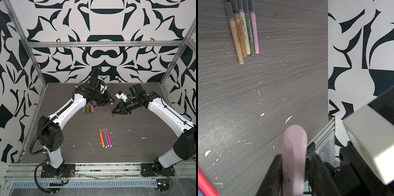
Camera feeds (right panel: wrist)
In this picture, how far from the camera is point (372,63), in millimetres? ~558 mm
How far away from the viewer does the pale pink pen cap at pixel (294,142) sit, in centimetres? ~7.3 cm
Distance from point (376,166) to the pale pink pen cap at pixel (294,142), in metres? ~0.044 m
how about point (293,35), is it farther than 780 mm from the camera nope
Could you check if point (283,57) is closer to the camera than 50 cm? yep
